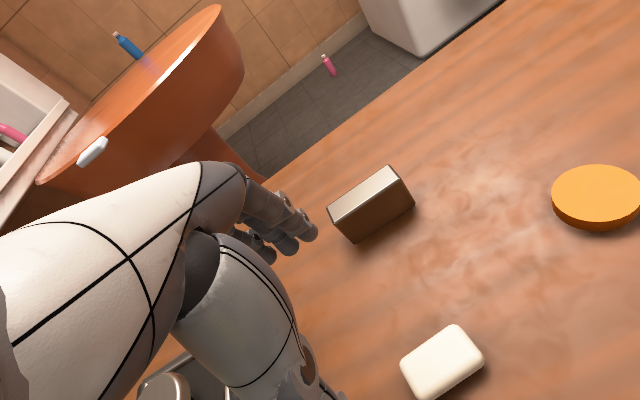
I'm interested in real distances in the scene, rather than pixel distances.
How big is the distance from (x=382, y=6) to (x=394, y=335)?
2108mm

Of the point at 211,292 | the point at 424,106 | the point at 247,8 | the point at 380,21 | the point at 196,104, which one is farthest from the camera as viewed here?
the point at 247,8

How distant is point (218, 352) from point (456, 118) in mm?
458

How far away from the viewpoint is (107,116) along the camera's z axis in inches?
43.13

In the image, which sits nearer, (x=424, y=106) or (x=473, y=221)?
(x=473, y=221)

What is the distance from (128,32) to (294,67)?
1.232 m

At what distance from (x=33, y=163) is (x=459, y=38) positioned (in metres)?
1.542

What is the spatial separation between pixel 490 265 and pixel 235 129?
2.795 m

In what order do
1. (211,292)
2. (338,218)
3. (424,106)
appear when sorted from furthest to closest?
1. (424,106)
2. (338,218)
3. (211,292)

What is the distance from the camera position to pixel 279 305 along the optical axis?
0.092m

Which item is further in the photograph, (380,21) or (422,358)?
(380,21)

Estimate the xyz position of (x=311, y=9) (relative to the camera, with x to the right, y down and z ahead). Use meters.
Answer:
(-0.067, -1.505, 2.445)

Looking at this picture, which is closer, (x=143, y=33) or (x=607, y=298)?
(x=607, y=298)

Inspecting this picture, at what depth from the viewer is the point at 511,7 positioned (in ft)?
1.700

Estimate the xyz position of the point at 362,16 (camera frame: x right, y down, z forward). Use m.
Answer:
(0.349, -1.509, 2.545)

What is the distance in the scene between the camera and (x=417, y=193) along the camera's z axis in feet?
1.356

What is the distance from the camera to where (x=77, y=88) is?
233.5 cm

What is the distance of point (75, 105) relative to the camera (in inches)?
87.96

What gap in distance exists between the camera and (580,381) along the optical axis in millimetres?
237

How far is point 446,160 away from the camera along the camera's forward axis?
1.370 ft

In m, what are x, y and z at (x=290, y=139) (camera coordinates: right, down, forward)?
(-0.216, -0.442, 2.262)

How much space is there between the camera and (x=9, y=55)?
1986 mm

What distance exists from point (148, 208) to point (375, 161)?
43.9 centimetres
